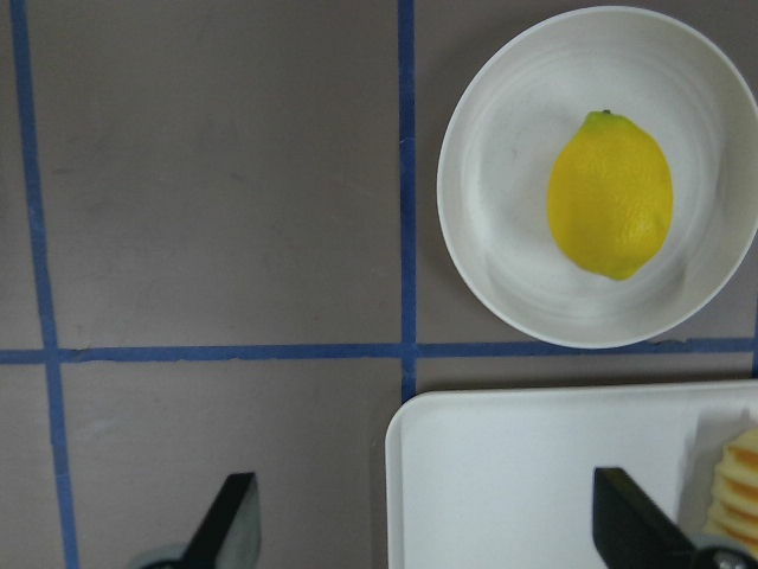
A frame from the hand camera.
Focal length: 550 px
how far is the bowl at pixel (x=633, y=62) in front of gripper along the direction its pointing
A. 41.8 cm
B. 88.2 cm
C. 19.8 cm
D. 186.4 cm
C
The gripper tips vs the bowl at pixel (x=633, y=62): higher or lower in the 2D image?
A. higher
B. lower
B
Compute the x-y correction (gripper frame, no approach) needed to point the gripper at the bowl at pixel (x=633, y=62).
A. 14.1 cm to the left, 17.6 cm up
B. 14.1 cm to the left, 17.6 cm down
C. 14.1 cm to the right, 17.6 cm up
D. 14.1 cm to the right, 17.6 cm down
C
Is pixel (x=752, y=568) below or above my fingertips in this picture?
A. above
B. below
B
